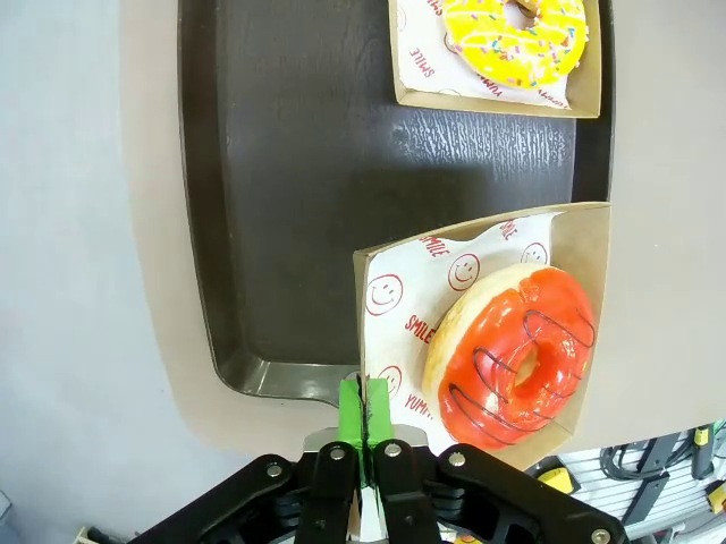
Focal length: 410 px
Report the depth value at the glossy red donut located at x=513, y=354. [cm] Reply in plain English.

The estimated depth of the glossy red donut located at x=513, y=354 from the camera is 15.8 centimetres.

The square cardboard box located at x=573, y=244 — depth (cm)? Reply in plain English.

The square cardboard box located at x=573, y=244 has a depth from the camera of 17.5 centimetres.

Is the spot at pixel x=366, y=47 less than 50 centimetres from the camera? Return a boolean.

true

